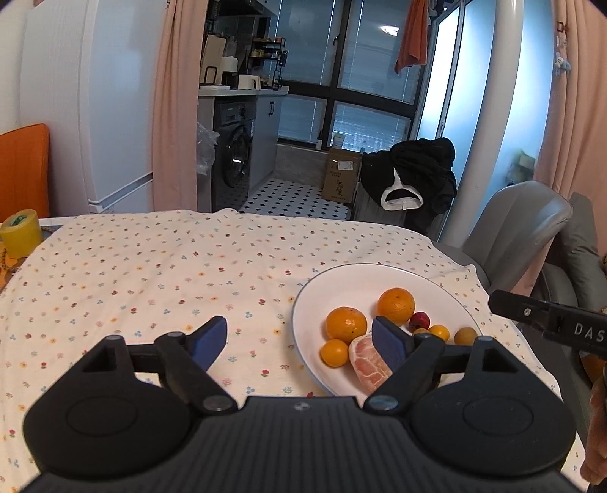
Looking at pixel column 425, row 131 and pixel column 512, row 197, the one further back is pixel column 425, row 131.
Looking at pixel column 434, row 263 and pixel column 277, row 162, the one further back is pixel column 277, row 162.
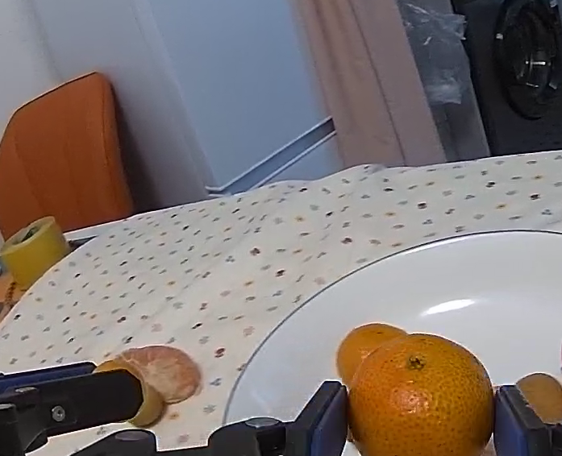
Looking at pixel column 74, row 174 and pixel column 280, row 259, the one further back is pixel column 74, row 174.
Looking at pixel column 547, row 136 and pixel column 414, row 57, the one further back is pixel column 547, row 136.
